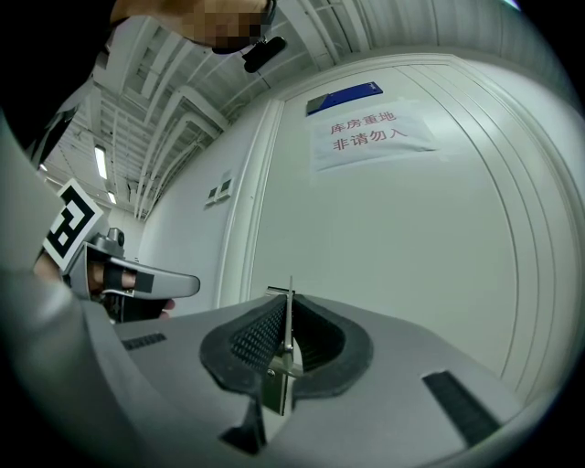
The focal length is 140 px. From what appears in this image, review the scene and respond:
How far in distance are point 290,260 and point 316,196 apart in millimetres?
158

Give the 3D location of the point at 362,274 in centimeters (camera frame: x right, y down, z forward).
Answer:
(12.1, 8.1, 21.8)

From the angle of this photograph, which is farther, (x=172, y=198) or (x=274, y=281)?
(x=172, y=198)

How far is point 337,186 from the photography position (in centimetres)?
29.3

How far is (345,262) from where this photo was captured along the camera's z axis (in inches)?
9.44

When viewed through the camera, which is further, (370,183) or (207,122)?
(207,122)

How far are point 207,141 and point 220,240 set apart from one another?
122.6 cm

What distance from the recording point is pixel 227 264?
367mm

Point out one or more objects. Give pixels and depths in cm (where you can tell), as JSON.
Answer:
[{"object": "white door", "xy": [392, 256], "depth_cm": 20.1}, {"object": "white notice", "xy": [371, 135], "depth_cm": 28.0}, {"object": "silver key", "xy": [281, 371]}, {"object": "blue plate", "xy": [344, 98]}]

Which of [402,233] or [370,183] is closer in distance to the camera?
[402,233]

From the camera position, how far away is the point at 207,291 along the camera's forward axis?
1.355 ft

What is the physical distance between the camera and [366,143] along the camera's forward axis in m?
0.28

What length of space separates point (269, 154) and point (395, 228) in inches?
18.08

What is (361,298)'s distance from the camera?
0.21 metres

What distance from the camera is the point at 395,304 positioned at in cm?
17.5

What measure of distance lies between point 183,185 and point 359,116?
1.52 meters

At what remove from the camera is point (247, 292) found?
32.6cm

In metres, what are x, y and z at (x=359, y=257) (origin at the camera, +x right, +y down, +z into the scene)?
(0.119, 0.052, 0.229)
